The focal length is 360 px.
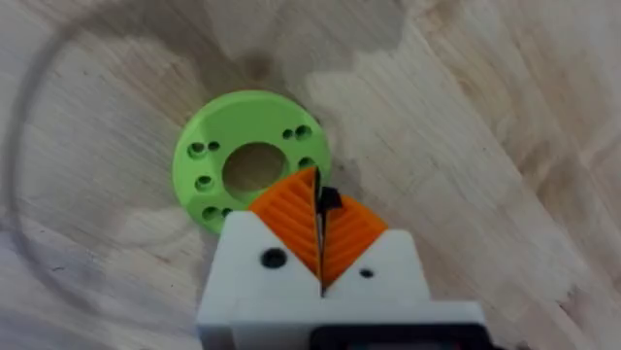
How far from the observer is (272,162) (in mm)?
215

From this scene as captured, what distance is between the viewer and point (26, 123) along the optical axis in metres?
0.175

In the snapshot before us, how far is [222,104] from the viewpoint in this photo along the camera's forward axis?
180 millimetres

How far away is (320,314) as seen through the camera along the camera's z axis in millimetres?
109

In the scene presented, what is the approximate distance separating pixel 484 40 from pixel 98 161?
24.3 centimetres

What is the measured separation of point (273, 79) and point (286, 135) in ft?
0.110

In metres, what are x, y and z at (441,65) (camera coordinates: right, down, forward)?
(0.081, -0.066, 0.227)

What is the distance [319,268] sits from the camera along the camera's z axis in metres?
0.148

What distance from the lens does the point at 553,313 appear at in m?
0.365

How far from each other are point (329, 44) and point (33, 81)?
14.9cm

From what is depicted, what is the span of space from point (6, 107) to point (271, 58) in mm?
130

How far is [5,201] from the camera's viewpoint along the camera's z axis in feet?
0.606

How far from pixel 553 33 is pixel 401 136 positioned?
12.7 centimetres

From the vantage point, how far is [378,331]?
0.340 ft

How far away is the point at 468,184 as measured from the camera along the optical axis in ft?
0.885

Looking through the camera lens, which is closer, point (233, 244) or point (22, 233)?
point (233, 244)

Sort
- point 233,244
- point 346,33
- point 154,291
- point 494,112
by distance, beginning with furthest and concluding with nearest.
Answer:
point 494,112 → point 154,291 → point 346,33 → point 233,244

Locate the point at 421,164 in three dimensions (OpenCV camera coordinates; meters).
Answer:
(0.075, -0.003, 0.251)

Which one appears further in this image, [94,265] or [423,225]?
[423,225]

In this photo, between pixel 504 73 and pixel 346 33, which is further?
pixel 504 73

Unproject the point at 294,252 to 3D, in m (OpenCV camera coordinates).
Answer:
(-0.009, 0.035, 0.152)

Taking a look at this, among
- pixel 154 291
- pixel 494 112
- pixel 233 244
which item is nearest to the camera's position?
pixel 233 244

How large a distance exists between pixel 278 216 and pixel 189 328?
0.136 meters
